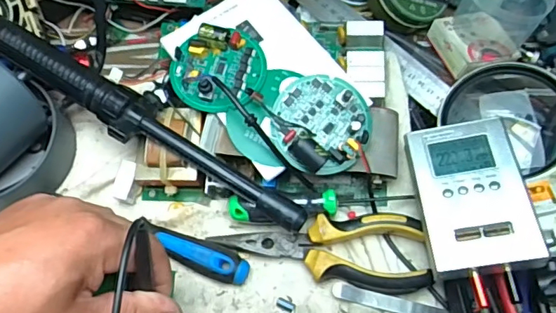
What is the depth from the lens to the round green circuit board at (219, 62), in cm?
37.2
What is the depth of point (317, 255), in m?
0.344
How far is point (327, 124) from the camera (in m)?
0.350
